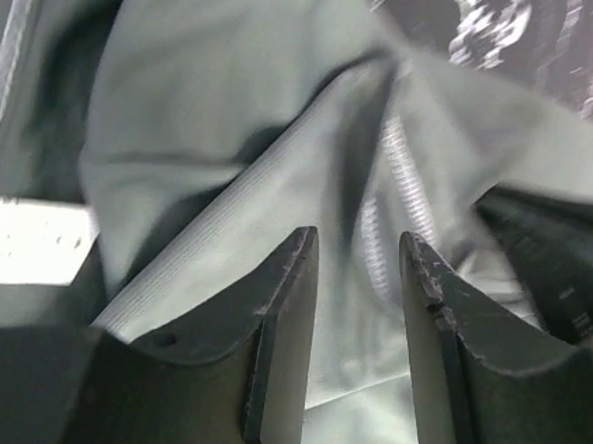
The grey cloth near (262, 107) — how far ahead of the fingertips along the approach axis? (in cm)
about 5.1 cm
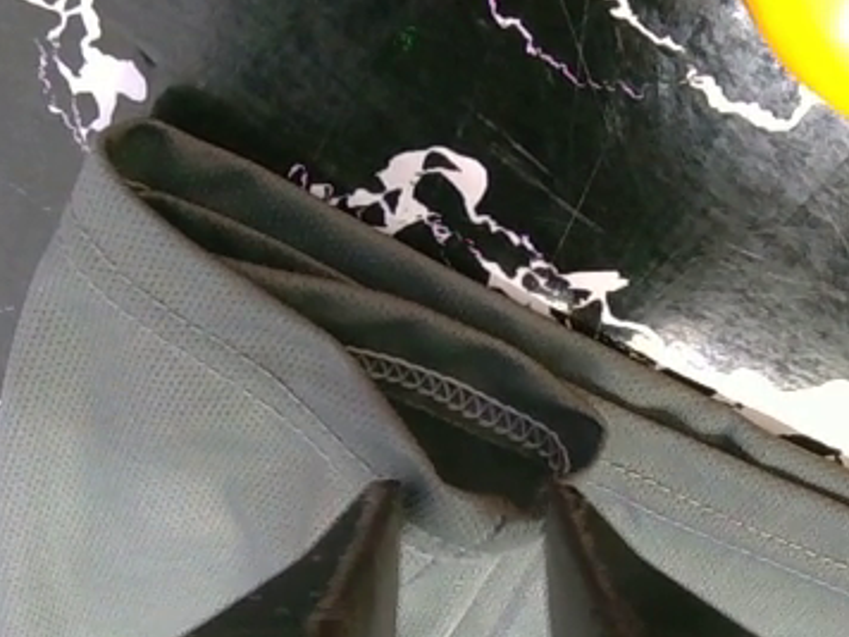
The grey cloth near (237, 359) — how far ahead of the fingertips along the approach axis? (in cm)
about 2.0 cm
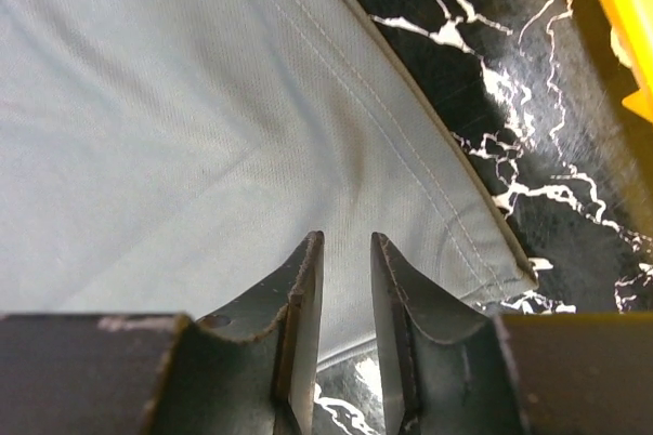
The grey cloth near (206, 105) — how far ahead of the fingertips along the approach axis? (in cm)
about 5.6 cm
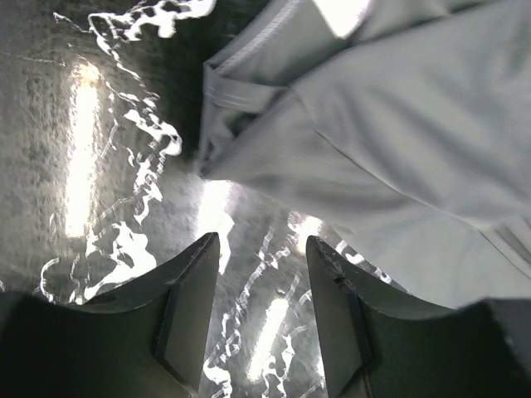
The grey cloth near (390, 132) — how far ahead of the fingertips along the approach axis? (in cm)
about 8.7 cm
